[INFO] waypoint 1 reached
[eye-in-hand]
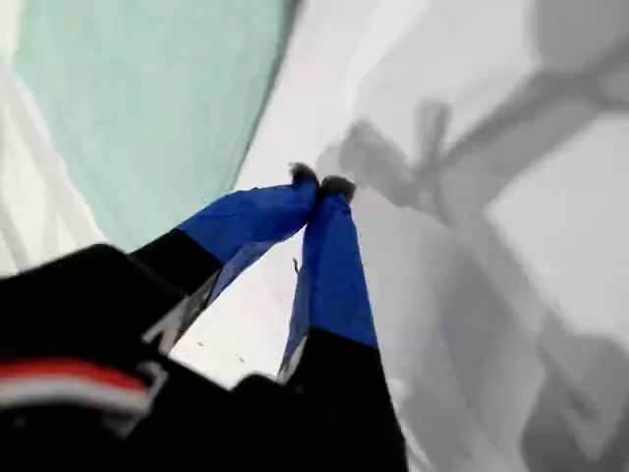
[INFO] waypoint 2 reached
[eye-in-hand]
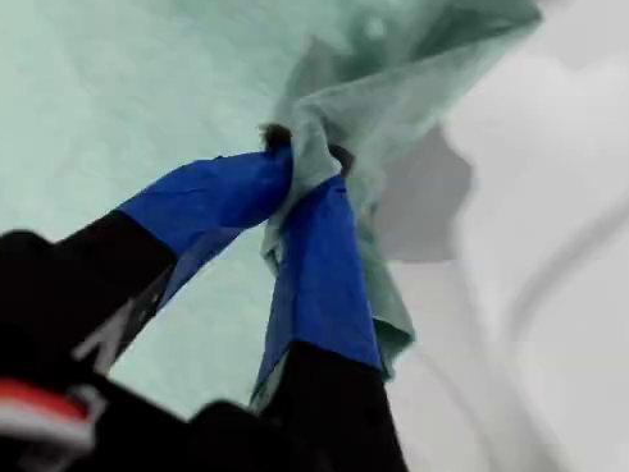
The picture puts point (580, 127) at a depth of 19.8 centimetres.
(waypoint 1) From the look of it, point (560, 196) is 13.0 centimetres from the camera.
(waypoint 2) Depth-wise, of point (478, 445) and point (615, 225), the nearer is point (615, 225).
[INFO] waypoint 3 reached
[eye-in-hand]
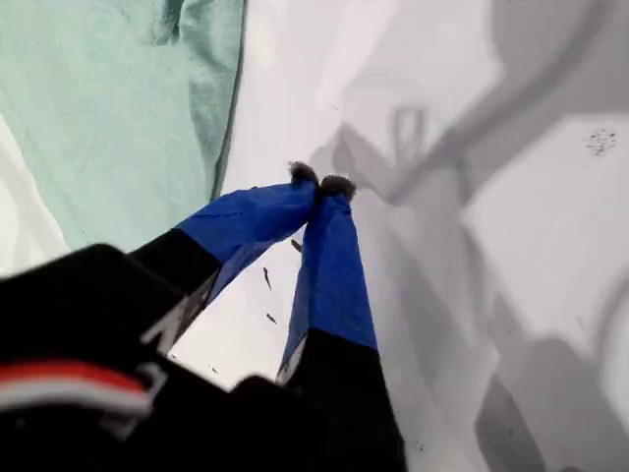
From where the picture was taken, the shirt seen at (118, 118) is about 25.8 centimetres away.
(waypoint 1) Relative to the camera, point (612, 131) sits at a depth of 11.6 centimetres.
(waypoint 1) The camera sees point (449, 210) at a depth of 15.4 centimetres.
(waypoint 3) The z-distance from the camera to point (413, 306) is 18.8 centimetres.
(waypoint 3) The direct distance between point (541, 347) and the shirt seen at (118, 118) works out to 22.6 centimetres.
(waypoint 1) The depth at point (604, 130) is 11.7 centimetres.
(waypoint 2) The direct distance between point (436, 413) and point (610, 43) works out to 14.7 centimetres.
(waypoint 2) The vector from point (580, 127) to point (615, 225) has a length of 3.3 centimetres.
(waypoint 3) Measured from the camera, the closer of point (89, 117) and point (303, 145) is point (303, 145).
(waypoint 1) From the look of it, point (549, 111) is 12.4 centimetres from the camera.
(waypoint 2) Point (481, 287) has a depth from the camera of 22.7 centimetres.
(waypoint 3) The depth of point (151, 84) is 23.0 centimetres.
